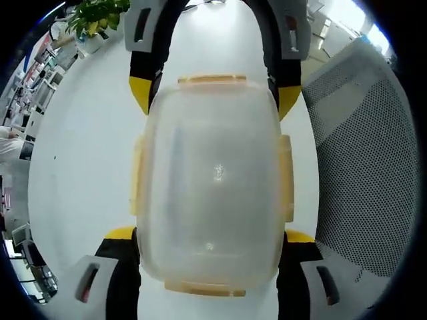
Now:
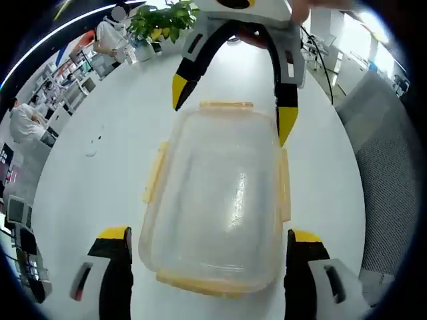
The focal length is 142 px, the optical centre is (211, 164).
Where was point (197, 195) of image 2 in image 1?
[112, 217]
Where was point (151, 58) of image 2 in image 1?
[101, 46]
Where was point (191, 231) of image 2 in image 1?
hidden
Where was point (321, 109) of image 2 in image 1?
hidden
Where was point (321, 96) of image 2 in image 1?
hidden
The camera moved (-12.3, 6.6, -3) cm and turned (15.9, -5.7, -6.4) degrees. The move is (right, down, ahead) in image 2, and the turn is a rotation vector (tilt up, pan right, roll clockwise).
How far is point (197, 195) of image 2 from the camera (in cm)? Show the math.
In image 1: (112, 217)
Lens distortion: too large to triangulate
Depth ≈ 17.9 cm
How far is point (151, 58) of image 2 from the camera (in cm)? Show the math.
In image 1: (101, 46)
Lens distortion: too large to triangulate
Depth ≈ 57.2 cm
